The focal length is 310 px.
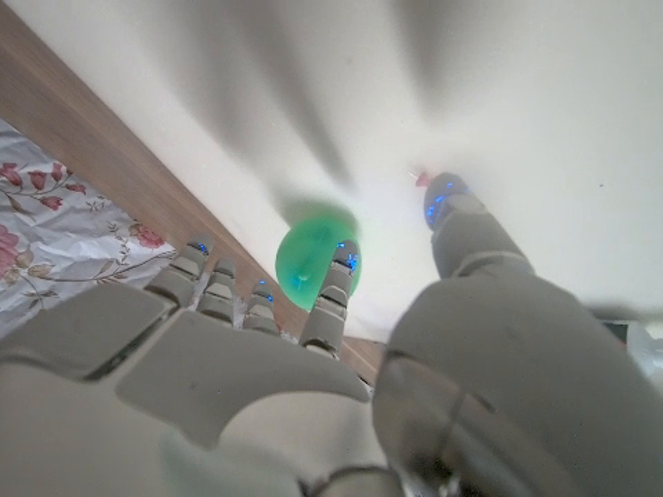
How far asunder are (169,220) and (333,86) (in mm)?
351

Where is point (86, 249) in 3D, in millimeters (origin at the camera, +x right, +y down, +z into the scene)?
(-365, 1, 417)

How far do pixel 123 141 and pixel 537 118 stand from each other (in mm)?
344

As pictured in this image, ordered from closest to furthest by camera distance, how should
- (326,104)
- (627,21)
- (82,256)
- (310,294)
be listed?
(627,21) → (326,104) → (310,294) → (82,256)

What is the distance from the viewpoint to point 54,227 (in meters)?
0.388

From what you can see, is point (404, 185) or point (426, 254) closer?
point (404, 185)

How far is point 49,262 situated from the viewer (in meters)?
0.383

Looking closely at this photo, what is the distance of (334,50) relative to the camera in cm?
15.3

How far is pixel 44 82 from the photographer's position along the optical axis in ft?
0.857

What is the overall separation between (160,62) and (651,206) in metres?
0.277

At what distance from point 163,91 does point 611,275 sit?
1.029ft

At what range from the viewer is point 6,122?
0.355 m

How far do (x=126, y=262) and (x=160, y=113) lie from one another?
329 mm

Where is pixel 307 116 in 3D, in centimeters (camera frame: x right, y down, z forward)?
(-1.6, -7.3, 18.8)

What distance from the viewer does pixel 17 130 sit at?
1.179ft

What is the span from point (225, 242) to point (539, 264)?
1.117 ft

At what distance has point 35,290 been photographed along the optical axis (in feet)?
1.214

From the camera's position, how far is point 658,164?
0.155 m

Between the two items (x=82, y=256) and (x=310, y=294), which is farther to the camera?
(x=82, y=256)

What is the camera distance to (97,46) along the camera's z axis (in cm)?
19.3

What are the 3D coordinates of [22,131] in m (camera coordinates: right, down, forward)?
(-0.399, -0.140, 0.357)

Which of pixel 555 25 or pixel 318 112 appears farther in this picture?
pixel 318 112

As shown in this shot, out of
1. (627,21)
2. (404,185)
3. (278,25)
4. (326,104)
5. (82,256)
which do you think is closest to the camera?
(627,21)
